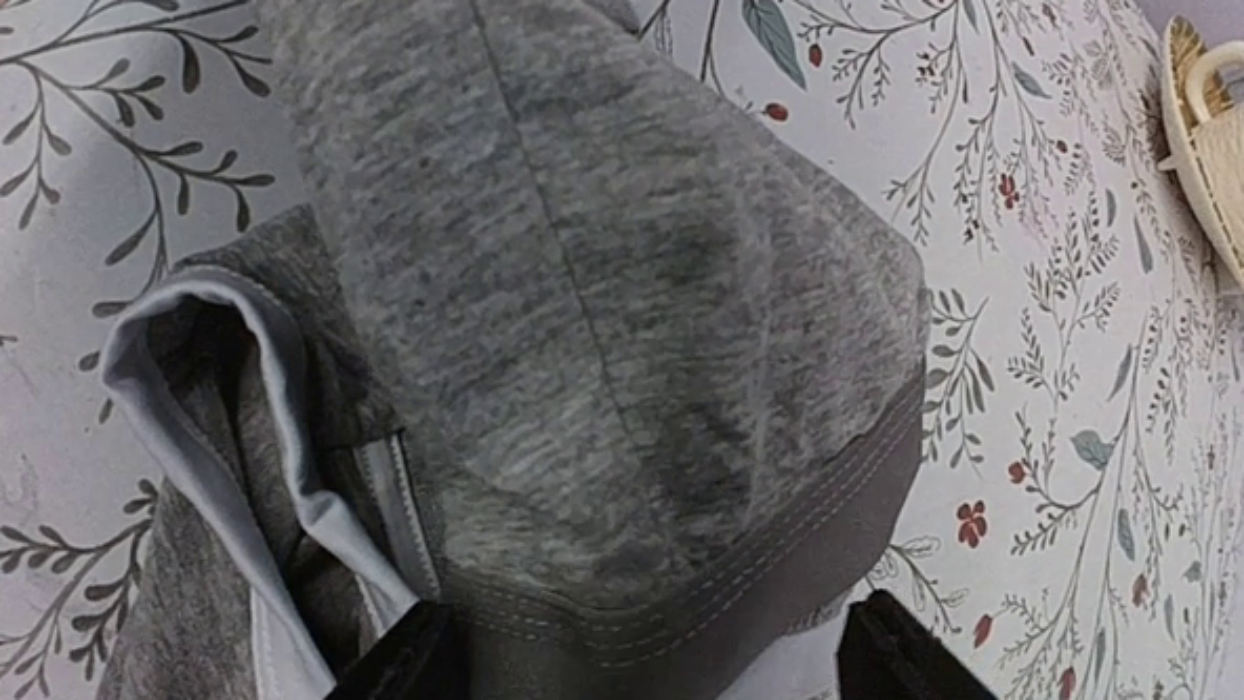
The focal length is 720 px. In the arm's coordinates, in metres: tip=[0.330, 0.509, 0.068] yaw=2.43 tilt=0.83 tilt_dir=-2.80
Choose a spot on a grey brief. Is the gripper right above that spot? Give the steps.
Grey brief: pixel (597, 314)
Going straight down, the gripper lands at: (652, 632)
Gap right in the image: about -0.015 m
Gap up in the image: about 0.043 m
Image right, in the arm's axes = (cos(yaw), sin(yaw)) = (cos(2.43), sin(2.43)) = (-0.757, 0.653)
Image up, in the arm's axes = (-sin(yaw), cos(yaw)) = (-0.653, -0.757)
Move = gap right * image right + gap up * image up = -0.015 * (-0.757, 0.653) + 0.043 * (-0.653, -0.757) = (-0.017, -0.042) m
Goal = tip + move = (0.330, 0.509) + (-0.017, -0.042) = (0.313, 0.467) m
Distance to move = sqrt((-0.017)^2 + (-0.042)^2) = 0.045 m
Lined up (within 0.02 m)? 0.045 >= 0.02, so no
